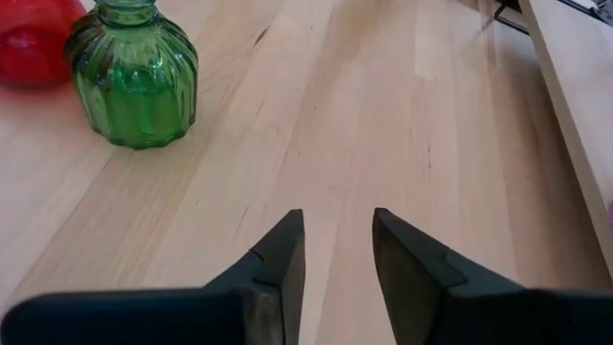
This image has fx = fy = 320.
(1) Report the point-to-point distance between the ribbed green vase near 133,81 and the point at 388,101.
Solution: ~19.9 centimeters
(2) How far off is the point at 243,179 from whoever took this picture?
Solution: ~19.8 centimeters
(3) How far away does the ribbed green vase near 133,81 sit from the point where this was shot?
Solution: ~15.6 centimeters
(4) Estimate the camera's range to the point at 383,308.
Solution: ~18.4 centimeters
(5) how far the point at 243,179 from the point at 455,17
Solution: ~36.3 centimeters
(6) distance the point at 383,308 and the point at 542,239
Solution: ~16.0 centimeters
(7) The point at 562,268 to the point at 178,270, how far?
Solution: ~27.5 centimeters
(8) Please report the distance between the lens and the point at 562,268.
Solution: ~24.2 centimeters
